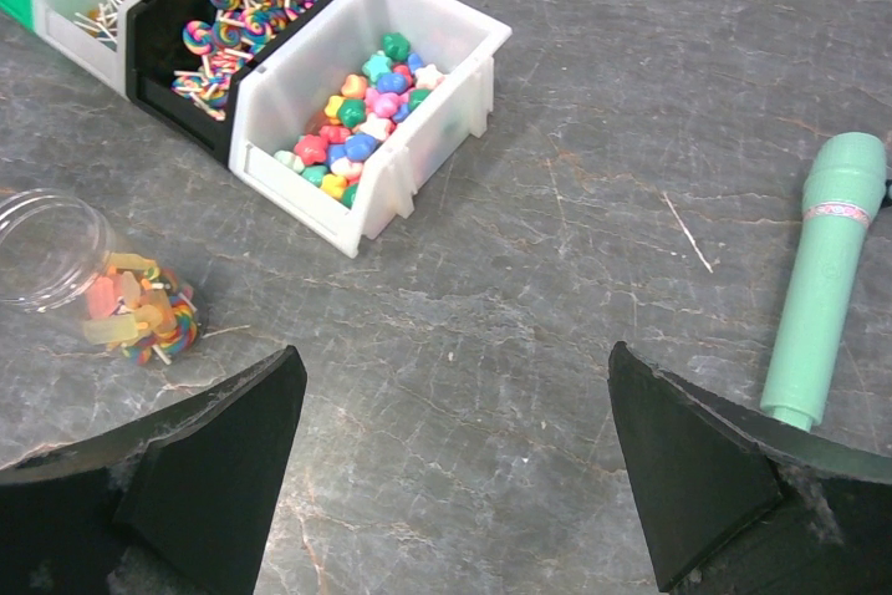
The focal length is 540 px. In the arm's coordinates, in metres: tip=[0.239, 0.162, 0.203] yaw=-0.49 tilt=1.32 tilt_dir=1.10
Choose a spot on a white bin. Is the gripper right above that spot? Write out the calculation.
White bin: pixel (457, 35)
Going straight down, the gripper lands at: (474, 459)
Offset right in the image ≈ -0.009 m
Offset up in the image ≈ 0.284 m
Image right, in the arm's axes = (cos(yaw), sin(yaw)) = (cos(-0.49), sin(-0.49)) = (0.882, -0.471)
Image up, in the arm's axes = (-sin(yaw), cos(yaw)) = (0.471, 0.882)
Move = offset right × image right + offset up × image up = -0.009 × (0.882, -0.471) + 0.284 × (0.471, 0.882) = (0.126, 0.255) m
Target = tip + move = (0.239, 0.162) + (0.126, 0.255) = (0.365, 0.417) m
Distance to move = √(0.126² + 0.255²) = 0.284 m
Lined up (within 0.02 m)? 0.284 ≥ 0.02, so no
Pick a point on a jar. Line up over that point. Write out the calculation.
Jar: pixel (50, 262)
Going straight down, the gripper lands at: (474, 459)
Offset right in the image ≈ -0.207 m
Offset up in the image ≈ 0.079 m
Image right, in the arm's axes = (cos(yaw), sin(yaw)) = (cos(-0.49), sin(-0.49)) = (0.882, -0.471)
Image up, in the arm's axes = (-sin(yaw), cos(yaw)) = (0.471, 0.882)
Move = offset right × image right + offset up × image up = -0.207 × (0.882, -0.471) + 0.079 × (0.471, 0.882) = (-0.145, 0.167) m
Target = tip + move = (0.239, 0.162) + (-0.145, 0.167) = (0.094, 0.329) m
Distance to move = √((-0.145)² + 0.167²) = 0.221 m
Lined up before moving (within 0.02 m)? 0.221 ≥ 0.02, so no
